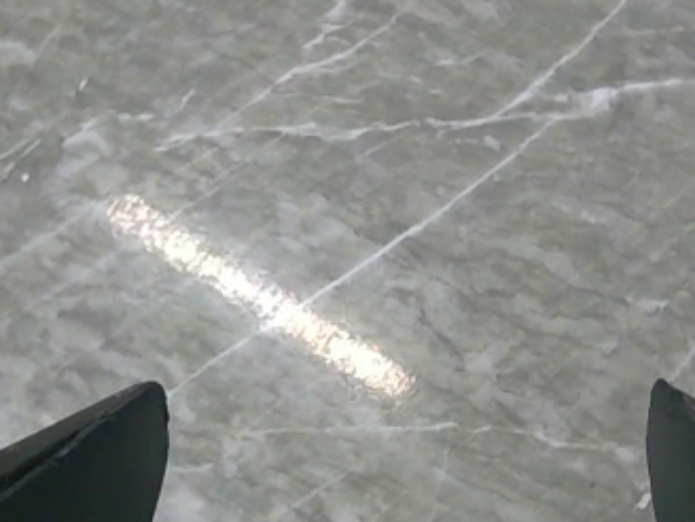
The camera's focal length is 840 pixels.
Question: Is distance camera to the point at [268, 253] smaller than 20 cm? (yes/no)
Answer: no

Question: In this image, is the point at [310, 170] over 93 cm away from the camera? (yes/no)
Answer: no

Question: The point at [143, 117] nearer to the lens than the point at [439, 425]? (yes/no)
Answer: no

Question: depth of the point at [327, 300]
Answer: 38.0 cm

